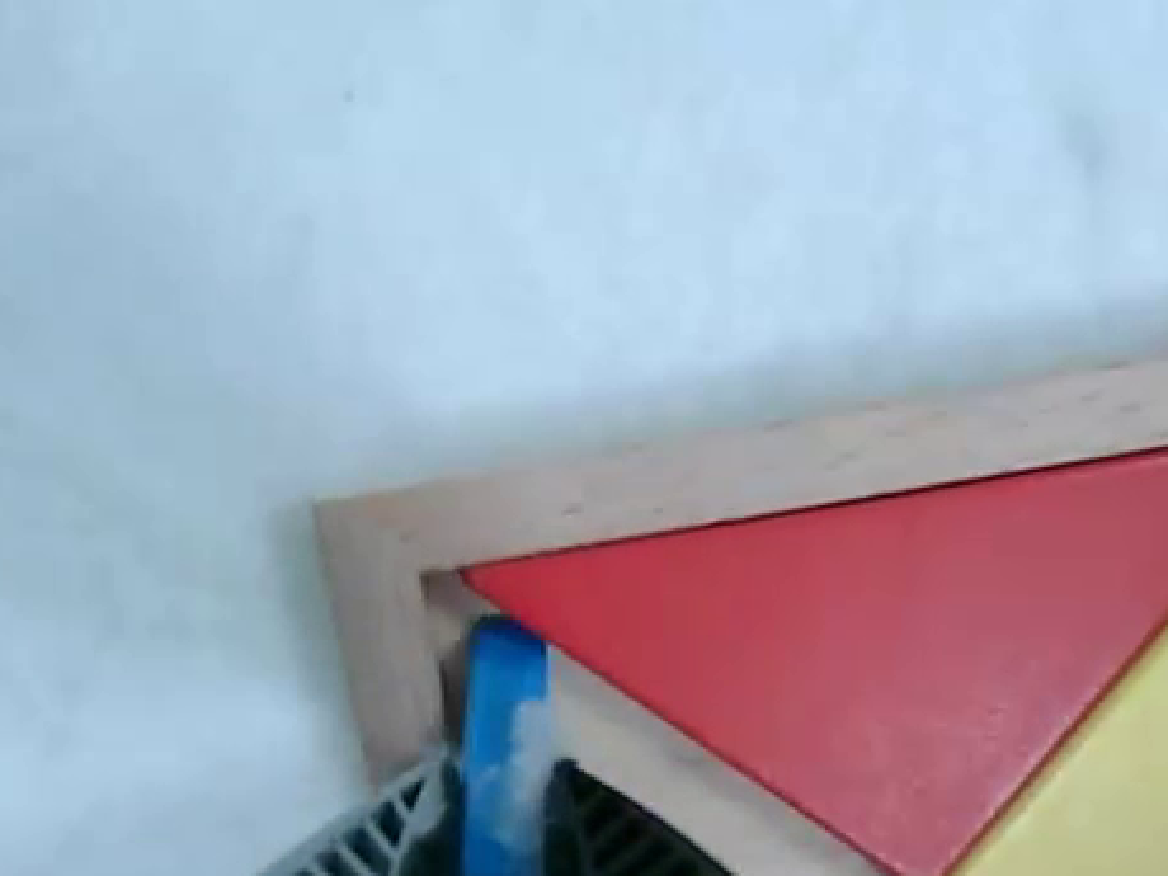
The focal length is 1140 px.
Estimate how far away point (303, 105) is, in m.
0.12
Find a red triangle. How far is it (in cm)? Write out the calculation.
Location: (887, 656)
Endpoints: (889, 498), (950, 863)
Apparent size = sqrt((950 - 889)**2 + (863 - 498)**2) = 370 px
Real size ~ 4.6 cm
Distance = focal length * real size / apparent size = 1140 * 4.6 / 370 = 14.2 cm
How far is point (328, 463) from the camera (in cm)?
13.2
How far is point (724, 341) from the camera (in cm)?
13.1
